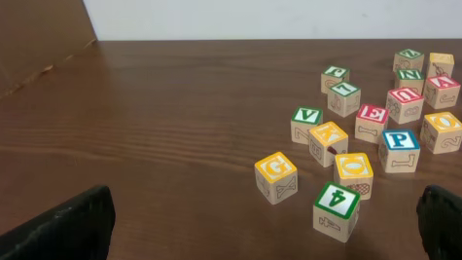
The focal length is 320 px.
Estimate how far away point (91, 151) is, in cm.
38.2
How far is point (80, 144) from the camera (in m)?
0.396
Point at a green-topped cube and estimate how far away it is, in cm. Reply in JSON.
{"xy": [337, 203], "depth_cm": 25.4}
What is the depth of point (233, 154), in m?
0.356
